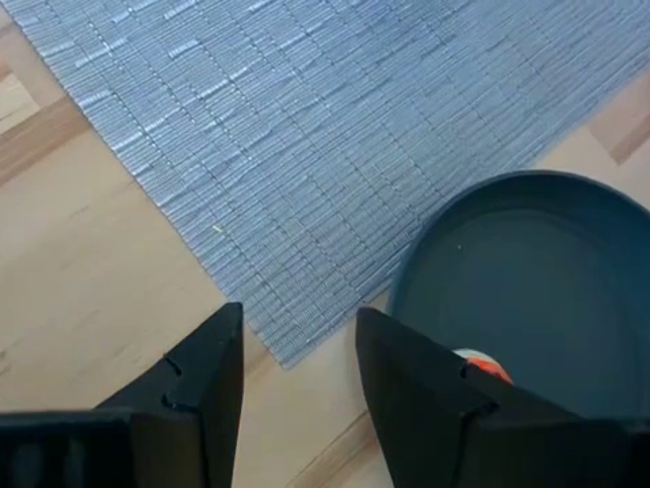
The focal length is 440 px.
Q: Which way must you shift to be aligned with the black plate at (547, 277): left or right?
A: right
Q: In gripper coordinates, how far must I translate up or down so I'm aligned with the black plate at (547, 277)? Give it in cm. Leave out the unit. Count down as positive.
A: 4.8
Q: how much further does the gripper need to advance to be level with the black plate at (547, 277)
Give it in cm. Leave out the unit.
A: 13.9
